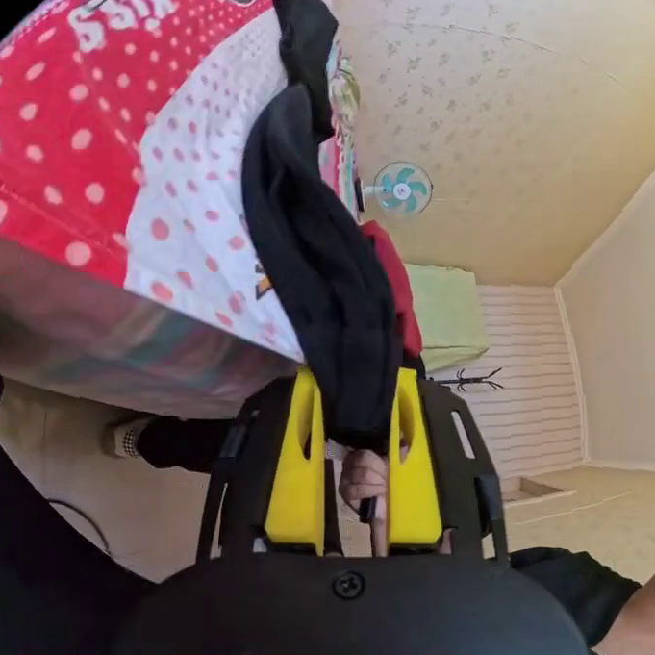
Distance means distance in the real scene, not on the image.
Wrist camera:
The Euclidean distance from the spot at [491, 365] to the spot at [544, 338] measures 0.76 m.
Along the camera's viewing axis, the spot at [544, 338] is 2.29 m out.
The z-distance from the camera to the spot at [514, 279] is 2.48 m.
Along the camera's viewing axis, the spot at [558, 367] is 2.15 m out.
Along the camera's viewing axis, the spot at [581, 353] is 1.98 m out.
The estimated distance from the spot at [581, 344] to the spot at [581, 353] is 0.09 m.
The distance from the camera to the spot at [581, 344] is 1.98 m.
